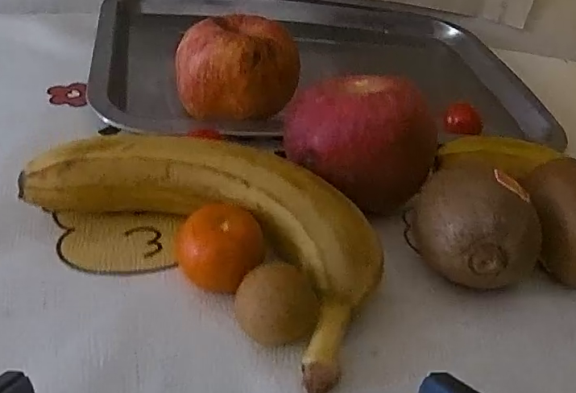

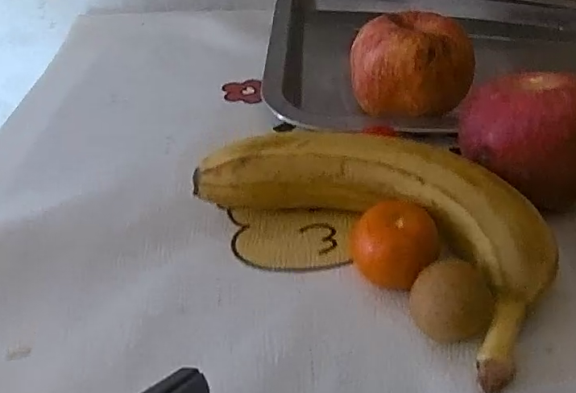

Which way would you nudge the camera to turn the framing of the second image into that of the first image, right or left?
Right
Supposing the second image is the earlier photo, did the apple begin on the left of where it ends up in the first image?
No
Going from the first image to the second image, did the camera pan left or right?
Left
